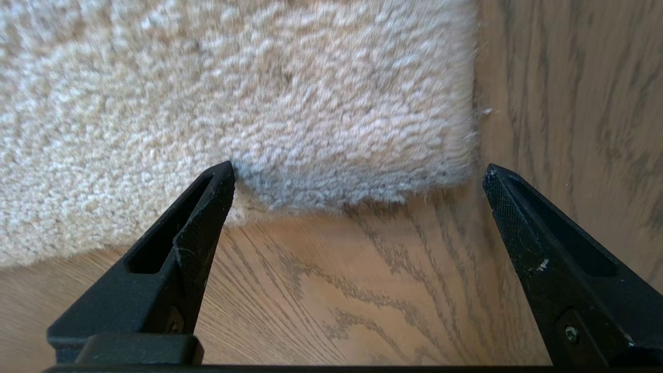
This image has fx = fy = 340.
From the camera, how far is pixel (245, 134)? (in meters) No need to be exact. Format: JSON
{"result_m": 0.12}
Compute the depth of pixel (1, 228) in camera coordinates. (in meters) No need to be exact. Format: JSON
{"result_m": 0.16}
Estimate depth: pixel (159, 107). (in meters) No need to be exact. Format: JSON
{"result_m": 0.11}
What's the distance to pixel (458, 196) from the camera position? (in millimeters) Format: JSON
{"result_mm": 153}
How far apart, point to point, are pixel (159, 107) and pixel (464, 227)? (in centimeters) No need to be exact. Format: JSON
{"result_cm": 15}
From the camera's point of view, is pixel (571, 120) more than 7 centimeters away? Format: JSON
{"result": true}
